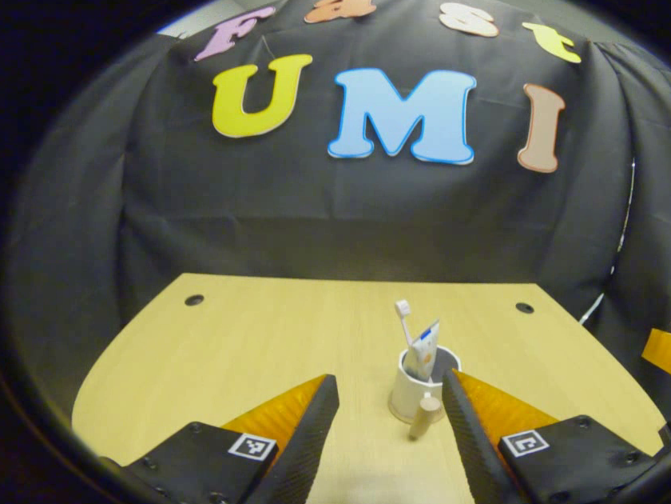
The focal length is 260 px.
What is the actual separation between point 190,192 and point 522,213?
0.99 metres

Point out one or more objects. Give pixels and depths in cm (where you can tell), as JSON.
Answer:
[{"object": "wooden desktop", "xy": [236, 354], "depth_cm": 45.3}, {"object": "toothpaste tube", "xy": [427, 347]}, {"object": "white toothbrush", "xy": [402, 314]}, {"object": "white cup", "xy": [414, 390]}]

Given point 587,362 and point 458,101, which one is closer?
point 587,362

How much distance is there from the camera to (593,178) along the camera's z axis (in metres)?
0.46

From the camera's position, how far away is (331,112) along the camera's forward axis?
563mm

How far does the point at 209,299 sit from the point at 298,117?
0.59 meters

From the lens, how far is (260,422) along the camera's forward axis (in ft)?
0.27

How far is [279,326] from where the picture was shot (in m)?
0.55

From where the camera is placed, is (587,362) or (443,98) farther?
(443,98)

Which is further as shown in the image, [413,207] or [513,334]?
[413,207]

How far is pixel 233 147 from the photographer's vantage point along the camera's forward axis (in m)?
0.63

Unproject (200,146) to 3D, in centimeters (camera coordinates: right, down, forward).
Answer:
(-42.3, -36.1, 63.3)

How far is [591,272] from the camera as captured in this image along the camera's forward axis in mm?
570

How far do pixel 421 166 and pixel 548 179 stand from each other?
1.276 ft

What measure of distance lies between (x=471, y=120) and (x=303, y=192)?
0.48 m

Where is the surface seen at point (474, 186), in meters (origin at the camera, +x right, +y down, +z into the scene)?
(0.349, -0.201, 0.570)

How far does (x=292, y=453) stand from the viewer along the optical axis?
62mm

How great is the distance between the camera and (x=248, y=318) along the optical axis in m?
0.57
